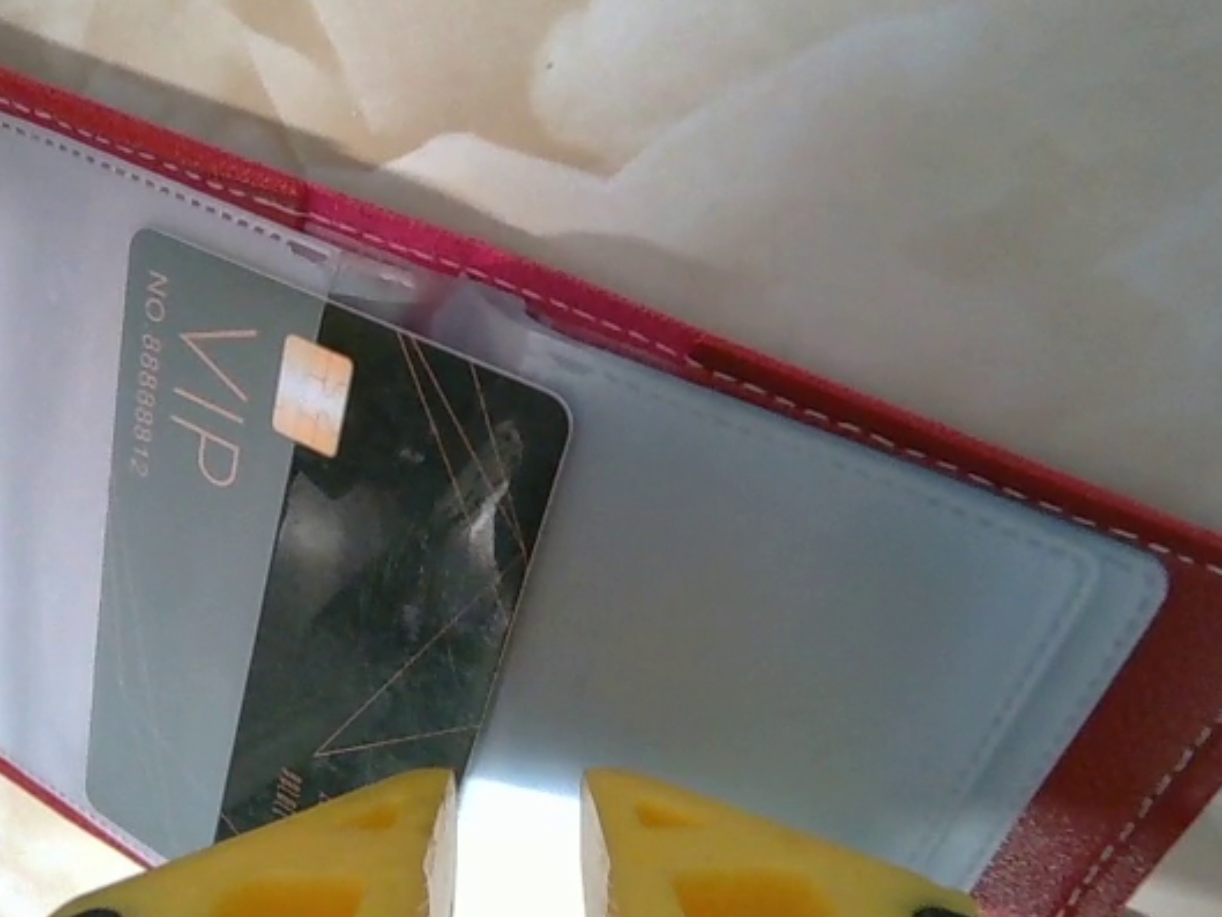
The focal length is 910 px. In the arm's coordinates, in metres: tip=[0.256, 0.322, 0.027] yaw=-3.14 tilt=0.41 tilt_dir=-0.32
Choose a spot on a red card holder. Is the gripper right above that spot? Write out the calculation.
Red card holder: at (1167, 735)
Where the gripper would land: (538, 780)
Error right in the image ≈ 0.056 m
Error up in the image ≈ 0.016 m
Image right, in the arm's axes = (cos(yaw), sin(yaw)) = (cos(-3.14), sin(-3.14)) = (-1.000, -0.002)
Image up, in the arm's axes = (-sin(yaw), cos(yaw)) = (0.002, -1.000)
Move = error right × image right + error up × image up = 0.056 × (-1.000, -0.002) + 0.016 × (0.002, -1.000) = (-0.056, -0.016) m
New position = tip + move = (0.256, 0.322) + (-0.056, -0.016) = (0.200, 0.306) m
Distance to move = √((-0.056)² + (-0.016)²) = 0.058 m
Lined up (within 0.02 m)? 0.058 ≥ 0.02, so no
